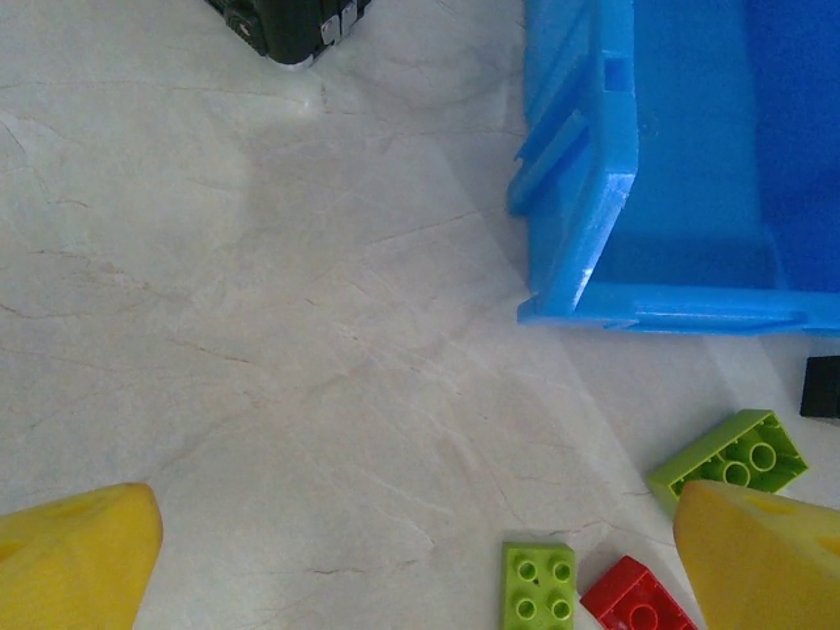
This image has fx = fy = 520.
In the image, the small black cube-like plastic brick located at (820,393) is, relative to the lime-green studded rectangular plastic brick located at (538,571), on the right.
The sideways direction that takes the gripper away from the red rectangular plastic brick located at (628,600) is left.
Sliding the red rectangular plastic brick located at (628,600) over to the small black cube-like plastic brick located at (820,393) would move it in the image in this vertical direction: up.
